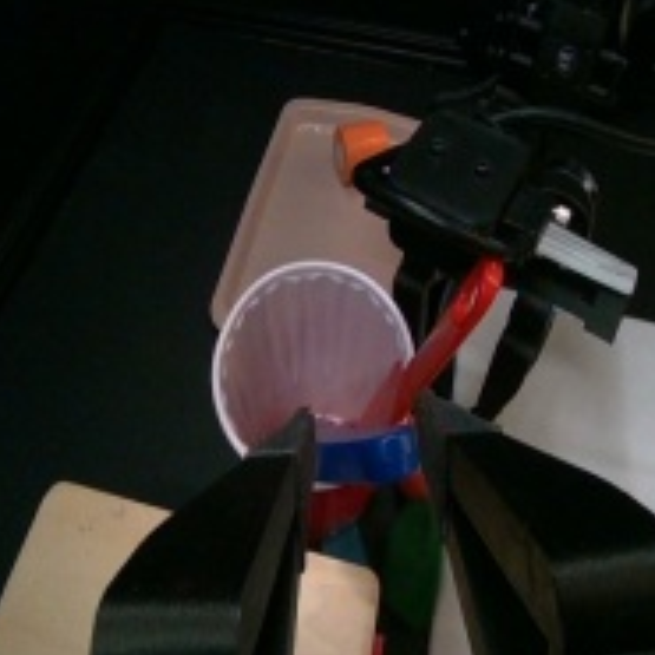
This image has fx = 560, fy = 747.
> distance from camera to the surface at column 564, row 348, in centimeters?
~40cm
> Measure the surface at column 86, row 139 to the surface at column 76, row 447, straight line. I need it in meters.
~0.23m
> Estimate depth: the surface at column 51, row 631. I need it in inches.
~9in
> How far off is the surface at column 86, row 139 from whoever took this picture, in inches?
~20in
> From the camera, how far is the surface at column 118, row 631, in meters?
~0.07m
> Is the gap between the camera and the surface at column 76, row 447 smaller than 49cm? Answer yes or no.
yes
